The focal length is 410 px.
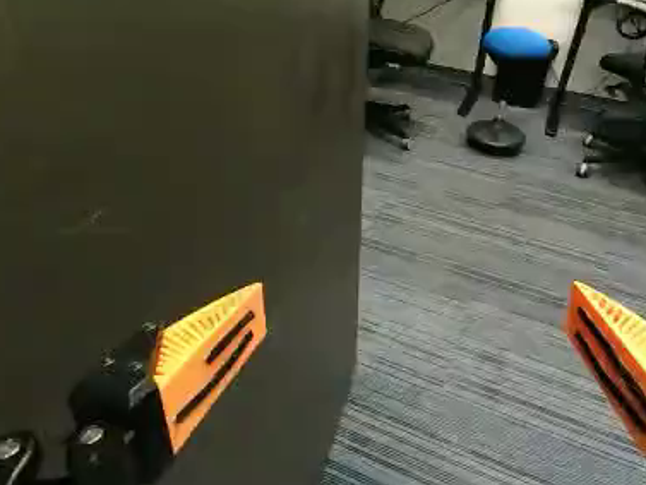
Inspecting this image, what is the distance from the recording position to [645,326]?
12.9 cm

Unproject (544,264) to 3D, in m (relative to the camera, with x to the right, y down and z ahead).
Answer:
(0.807, 0.085, 1.385)

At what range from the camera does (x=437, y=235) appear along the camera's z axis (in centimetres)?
153.8

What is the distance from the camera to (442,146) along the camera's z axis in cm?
207.0

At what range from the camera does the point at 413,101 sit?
2.53m

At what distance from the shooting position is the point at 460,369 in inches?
43.88

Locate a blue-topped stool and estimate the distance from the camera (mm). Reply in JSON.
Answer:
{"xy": [520, 45], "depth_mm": 1596}

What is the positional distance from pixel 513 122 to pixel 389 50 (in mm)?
1065

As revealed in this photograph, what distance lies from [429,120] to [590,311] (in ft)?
7.73

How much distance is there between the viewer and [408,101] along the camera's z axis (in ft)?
8.30

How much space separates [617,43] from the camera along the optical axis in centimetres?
212.5

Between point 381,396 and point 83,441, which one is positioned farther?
point 381,396

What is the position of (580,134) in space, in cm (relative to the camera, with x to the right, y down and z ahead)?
(152.8, -64.3, 214.7)

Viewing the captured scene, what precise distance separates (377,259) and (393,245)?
0.10 m

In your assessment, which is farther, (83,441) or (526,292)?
(526,292)

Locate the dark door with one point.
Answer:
[100,62]

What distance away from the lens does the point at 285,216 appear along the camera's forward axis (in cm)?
42.5

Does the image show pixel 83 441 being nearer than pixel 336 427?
Yes

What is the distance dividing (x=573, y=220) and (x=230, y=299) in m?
1.77
